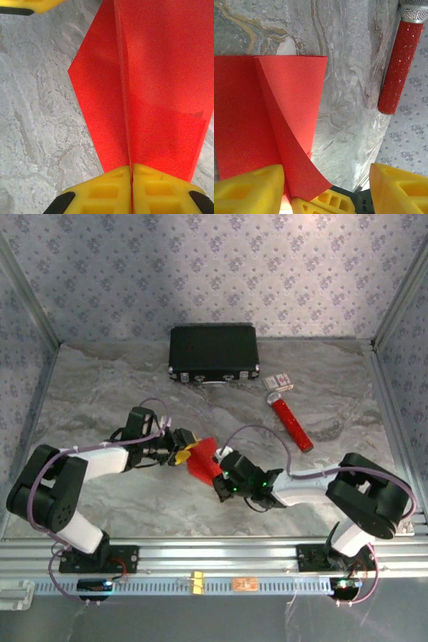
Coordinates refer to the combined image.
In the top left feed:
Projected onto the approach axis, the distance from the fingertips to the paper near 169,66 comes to 1.5 in.
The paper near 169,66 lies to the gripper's right.
